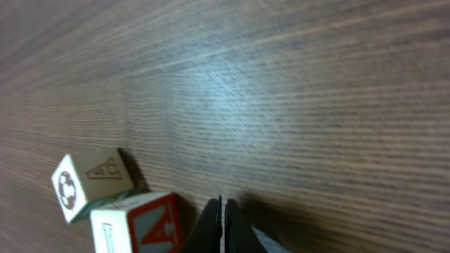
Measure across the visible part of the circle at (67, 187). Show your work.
True size ≈ 2.0 cm
Edge pixels: (67, 172), (67, 208)
Size in the image = 208 − 172 = 36 px
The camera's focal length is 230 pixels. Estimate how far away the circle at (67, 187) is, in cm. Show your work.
Distance from the camera = focal length × true size ÷ size in the image = 230 × 2.0 ÷ 36 = 12.8 cm
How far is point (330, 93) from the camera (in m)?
0.08
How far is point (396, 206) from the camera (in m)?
0.07
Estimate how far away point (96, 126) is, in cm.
16.2
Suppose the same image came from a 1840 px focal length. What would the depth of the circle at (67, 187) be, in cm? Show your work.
Distance from the camera = focal length × true size ÷ size in the image = 1840 × 2.0 ÷ 36 = 102.2 cm
